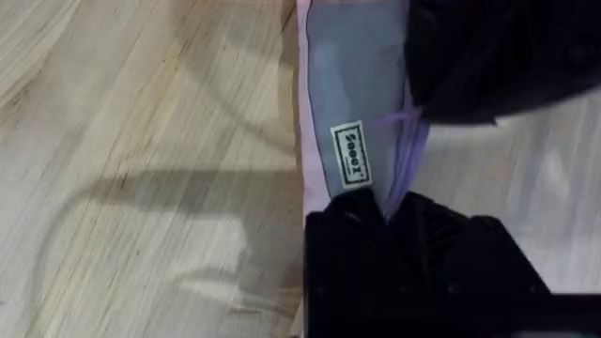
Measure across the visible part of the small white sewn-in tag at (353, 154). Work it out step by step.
True size ~ 1.7 cm
Endpoints: (337, 158), (367, 152)
Apparent size = sqrt((367 - 337)**2 + (158 - 152)**2) = 31 px
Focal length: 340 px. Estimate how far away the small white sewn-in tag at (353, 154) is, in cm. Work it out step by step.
Depth = focal length * true size / apparent size = 340 * 1.7 / 31 = 18.6 cm
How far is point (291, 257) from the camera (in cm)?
24.9
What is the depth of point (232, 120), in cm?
25.3
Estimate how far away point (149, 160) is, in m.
0.239
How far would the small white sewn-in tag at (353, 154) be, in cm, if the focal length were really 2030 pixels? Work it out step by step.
Depth = focal length * true size / apparent size = 2030 * 1.7 / 31 = 111.3 cm
